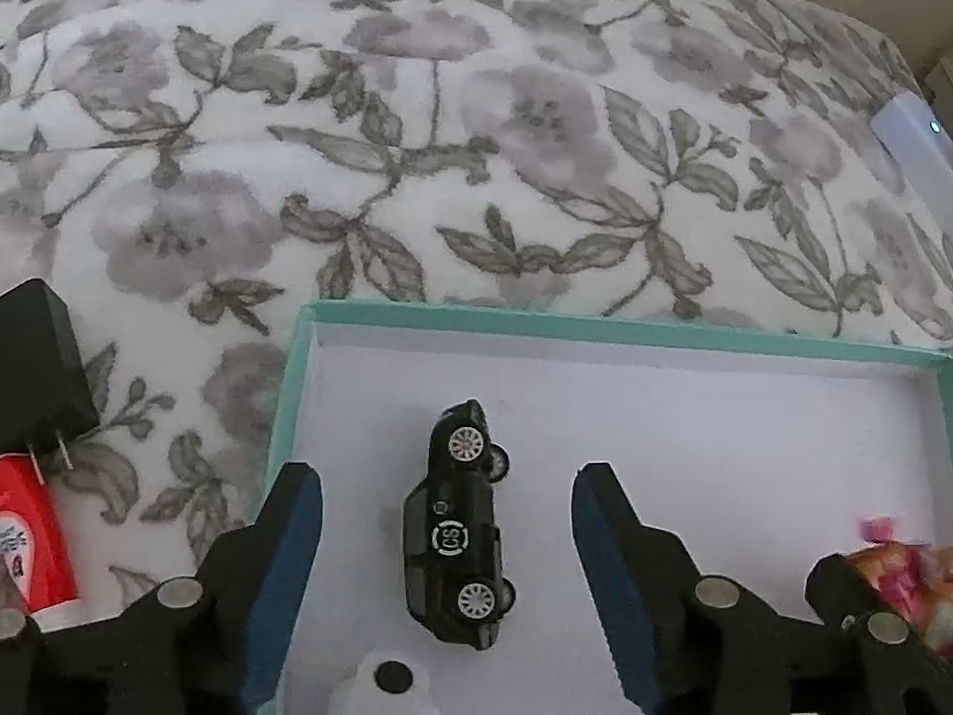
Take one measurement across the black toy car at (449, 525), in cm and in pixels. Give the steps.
Actual span ≈ 2.6 cm
Edge pixels: (403, 528), (495, 524)
Span in pixels = √((495 - 403)² + (528 - 524)²) = 92 px
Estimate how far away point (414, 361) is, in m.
0.212
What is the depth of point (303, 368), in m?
0.187
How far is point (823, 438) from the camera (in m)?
0.221
